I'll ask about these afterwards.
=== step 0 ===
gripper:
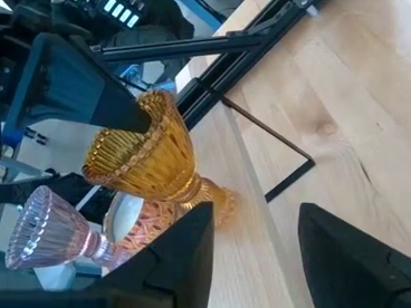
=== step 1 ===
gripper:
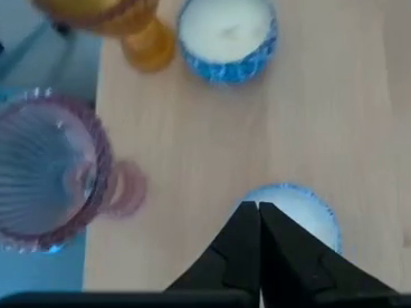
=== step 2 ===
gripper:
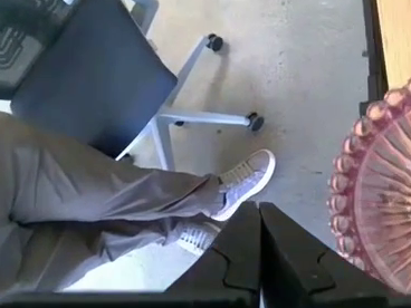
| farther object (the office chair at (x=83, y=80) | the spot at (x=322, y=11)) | The spot at (x=322, y=11). |
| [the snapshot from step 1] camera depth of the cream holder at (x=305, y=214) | 18.6 centimetres. |
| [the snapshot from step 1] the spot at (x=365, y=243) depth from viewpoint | 20.6 centimetres. |
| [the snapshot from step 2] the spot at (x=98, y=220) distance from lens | 88.5 centimetres. |
